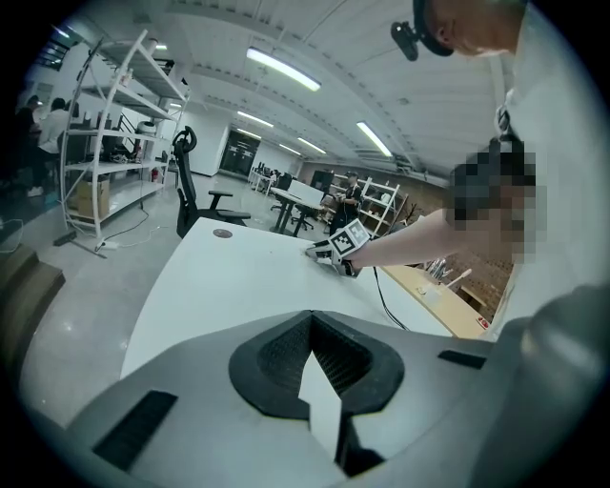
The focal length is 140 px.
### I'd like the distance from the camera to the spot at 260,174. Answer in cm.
approx. 545.1 cm

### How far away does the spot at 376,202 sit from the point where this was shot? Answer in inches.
approx. 145.1 in

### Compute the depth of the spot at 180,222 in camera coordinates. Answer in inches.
approx. 33.8 in

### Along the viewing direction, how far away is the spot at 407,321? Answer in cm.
approx. 34.8 cm

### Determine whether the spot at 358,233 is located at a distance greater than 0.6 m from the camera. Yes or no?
no

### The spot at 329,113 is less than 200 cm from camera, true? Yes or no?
no

